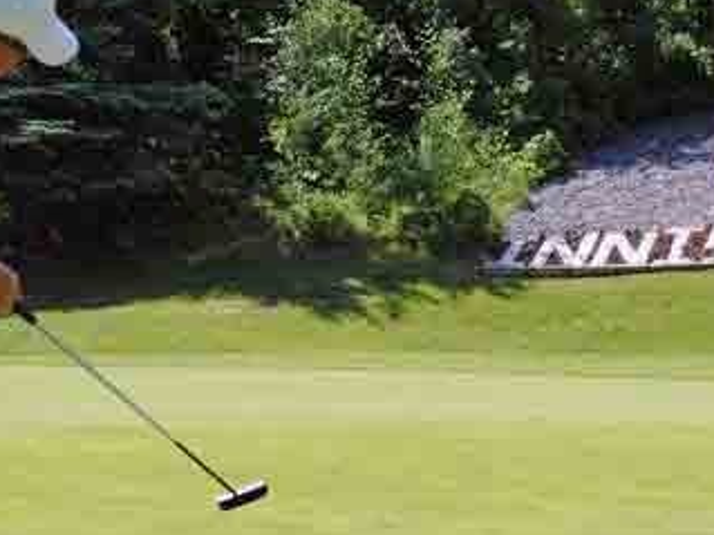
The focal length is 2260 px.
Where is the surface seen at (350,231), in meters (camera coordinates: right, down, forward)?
(-0.09, -0.46, 29.59)

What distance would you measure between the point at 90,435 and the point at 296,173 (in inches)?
788

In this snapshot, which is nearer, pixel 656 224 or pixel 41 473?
pixel 41 473

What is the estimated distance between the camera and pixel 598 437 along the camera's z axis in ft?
36.8

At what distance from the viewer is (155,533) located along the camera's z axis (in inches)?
309

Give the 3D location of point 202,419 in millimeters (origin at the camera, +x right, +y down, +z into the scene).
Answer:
(-825, 814, 12107)

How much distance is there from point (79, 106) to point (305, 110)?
3.19m

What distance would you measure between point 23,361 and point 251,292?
8.40 metres

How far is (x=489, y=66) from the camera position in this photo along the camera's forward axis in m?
32.5

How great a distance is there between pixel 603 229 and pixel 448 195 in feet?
7.18

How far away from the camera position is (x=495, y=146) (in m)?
30.3

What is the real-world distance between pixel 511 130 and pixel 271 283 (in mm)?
4943

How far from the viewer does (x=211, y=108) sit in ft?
103

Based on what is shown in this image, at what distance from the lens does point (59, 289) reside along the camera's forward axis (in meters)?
30.0

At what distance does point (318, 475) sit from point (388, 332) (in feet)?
54.8

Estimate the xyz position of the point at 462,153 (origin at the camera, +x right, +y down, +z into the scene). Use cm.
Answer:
(138, -149, 2964)

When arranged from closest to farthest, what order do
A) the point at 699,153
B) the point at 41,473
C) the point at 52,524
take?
the point at 52,524 < the point at 41,473 < the point at 699,153

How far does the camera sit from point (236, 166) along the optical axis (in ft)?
109

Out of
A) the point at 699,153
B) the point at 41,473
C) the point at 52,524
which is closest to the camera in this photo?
the point at 52,524

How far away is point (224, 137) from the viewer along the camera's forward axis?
111ft

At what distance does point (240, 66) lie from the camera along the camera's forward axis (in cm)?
3484

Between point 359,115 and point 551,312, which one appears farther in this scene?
point 359,115

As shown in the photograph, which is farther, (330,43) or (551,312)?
(330,43)
